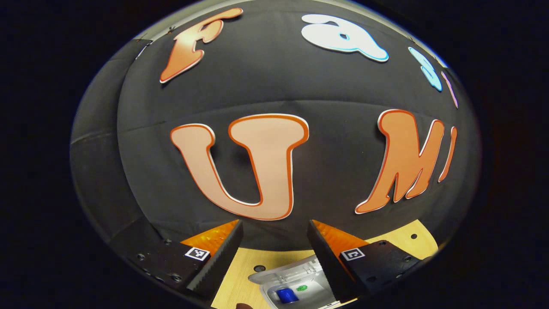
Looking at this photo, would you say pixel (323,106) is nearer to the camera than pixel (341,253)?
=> no
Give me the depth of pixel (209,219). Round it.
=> The camera is 38 cm from pixel (209,219).
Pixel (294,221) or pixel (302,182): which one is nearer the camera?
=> Pixel (302,182) is in front.
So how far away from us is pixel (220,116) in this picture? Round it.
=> Depth: 25 cm.
